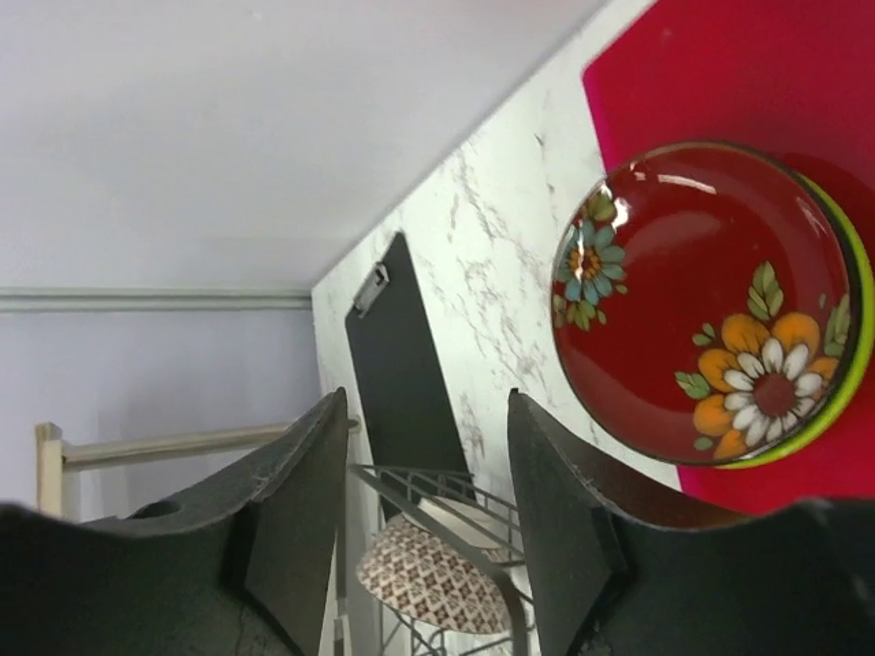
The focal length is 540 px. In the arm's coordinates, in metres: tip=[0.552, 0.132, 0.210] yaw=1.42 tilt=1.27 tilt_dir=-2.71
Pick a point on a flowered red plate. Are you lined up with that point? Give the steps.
Flowered red plate: at (706, 294)
Where the gripper would land if lowered straight down: (774, 385)
Offset right in the image ≈ -0.032 m
Offset up in the image ≈ 0.045 m
Image right, in the arm's axes = (cos(yaw), sin(yaw)) = (cos(1.42), sin(1.42)) = (0.150, 0.989)
Image up, in the arm's axes = (-sin(yaw), cos(yaw)) = (-0.989, 0.150)
Move = offset right · image right + offset up · image up = -0.032 · (0.150, 0.989) + 0.045 · (-0.989, 0.150) = (-0.049, -0.025) m
Target = tip + move = (0.552, 0.132) + (-0.049, -0.025) = (0.503, 0.107) m
Distance to move = √((-0.049)² + (-0.025)²) = 0.055 m
Lined up (within 0.02 m)? 0.055 ≥ 0.02, so no
